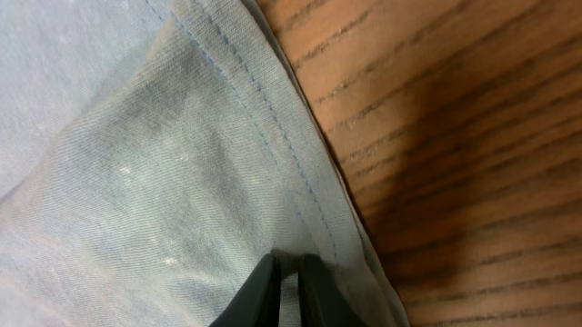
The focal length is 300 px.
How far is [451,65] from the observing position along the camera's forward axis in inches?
2.87

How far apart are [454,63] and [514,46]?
0.01 m

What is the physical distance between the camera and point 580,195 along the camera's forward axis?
0.07 m

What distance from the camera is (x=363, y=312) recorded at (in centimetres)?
9.3

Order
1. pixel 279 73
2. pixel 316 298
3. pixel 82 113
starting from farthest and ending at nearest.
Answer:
1. pixel 82 113
2. pixel 279 73
3. pixel 316 298

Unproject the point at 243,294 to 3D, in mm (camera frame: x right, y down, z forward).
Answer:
(-10, 30, 66)

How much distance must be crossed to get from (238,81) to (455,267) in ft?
0.27

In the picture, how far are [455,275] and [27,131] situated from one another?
16.8 centimetres

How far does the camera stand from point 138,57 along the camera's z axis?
0.10 metres

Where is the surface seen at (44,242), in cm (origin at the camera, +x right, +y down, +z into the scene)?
(-11.0, 3.6, 13.2)

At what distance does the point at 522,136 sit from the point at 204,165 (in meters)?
0.09

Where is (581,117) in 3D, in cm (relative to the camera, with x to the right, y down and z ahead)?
(6.8, -1.0, 6.8)

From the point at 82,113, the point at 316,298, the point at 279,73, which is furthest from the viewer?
the point at 82,113

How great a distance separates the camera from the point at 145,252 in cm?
11.3

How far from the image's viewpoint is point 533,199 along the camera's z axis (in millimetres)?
74

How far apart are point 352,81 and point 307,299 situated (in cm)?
5.9

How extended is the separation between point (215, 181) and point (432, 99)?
6.8 cm

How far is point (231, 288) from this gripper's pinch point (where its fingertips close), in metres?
0.03

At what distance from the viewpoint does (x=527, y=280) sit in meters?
0.08

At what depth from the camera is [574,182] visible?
71mm

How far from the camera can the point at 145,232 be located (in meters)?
0.11

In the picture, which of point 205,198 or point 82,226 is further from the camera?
point 82,226

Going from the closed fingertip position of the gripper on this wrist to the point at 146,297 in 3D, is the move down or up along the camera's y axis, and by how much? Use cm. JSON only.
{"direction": "down", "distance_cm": 2.2}

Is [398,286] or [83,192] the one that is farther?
[83,192]

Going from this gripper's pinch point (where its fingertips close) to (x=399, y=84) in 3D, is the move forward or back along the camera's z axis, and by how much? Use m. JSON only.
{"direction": "back", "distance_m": 0.017}

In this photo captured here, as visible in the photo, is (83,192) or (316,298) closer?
(316,298)

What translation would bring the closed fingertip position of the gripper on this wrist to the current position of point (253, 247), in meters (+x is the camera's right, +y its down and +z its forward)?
(-0.012, -0.006, 0.004)
